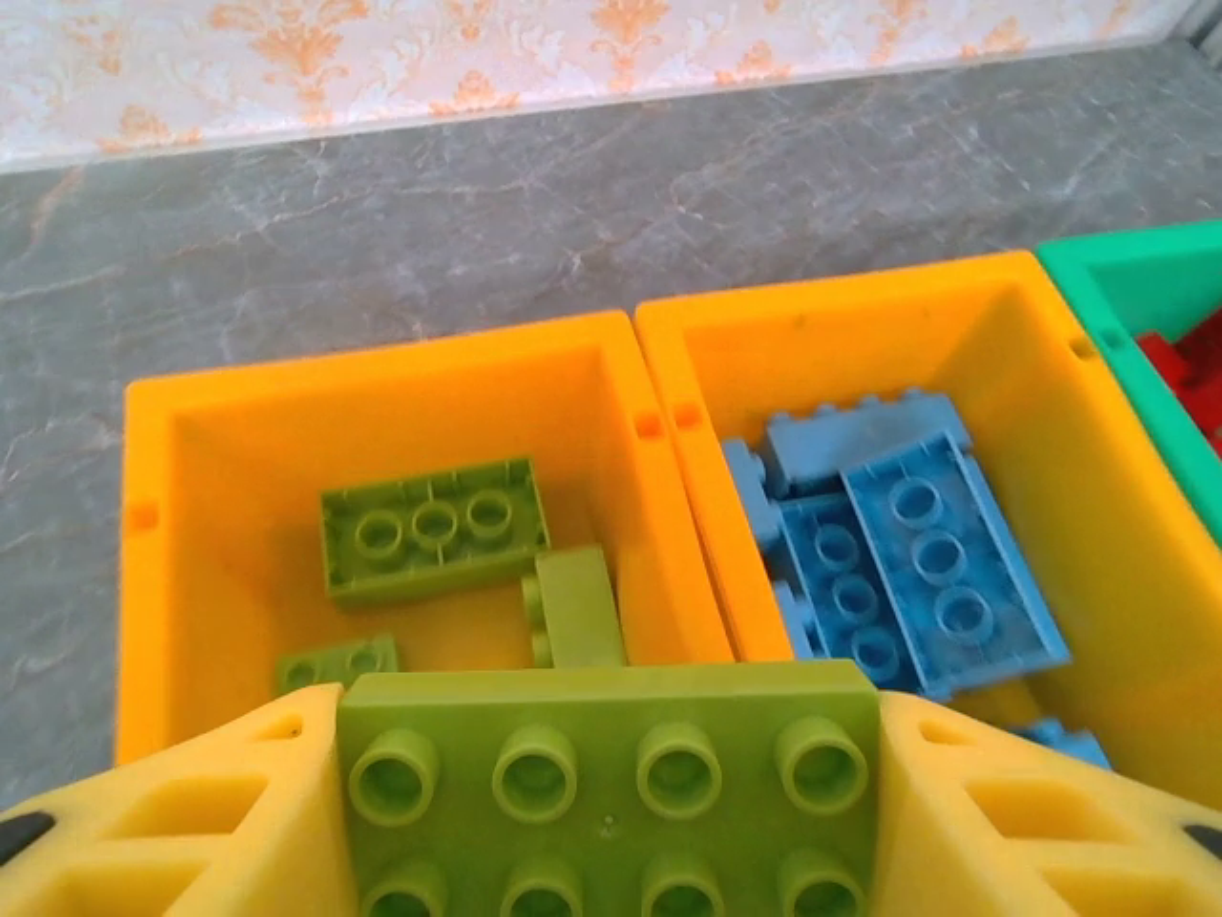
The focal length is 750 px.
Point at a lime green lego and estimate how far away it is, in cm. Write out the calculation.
Location: (422, 535)
Edges: (325, 553), (543, 515)
Span in pixels = √((543 - 325)² + (553 - 515)²) = 221 px
Physical span ≈ 6.3 cm
Depth = focal length × physical span / span in pixels = 750 × 6.3 / 221 = 21.4 cm
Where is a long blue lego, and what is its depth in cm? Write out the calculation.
Location: (978, 625)
Edges: (909, 445), (999, 680)
Span in pixels = √((999 - 909)² + (680 - 445)²) = 252 px
Physical span ≈ 6.6 cm
Depth = focal length × physical span / span in pixels = 750 × 6.6 / 252 = 19.6 cm
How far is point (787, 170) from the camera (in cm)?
33.2
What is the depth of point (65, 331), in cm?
26.5
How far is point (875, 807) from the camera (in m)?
0.08
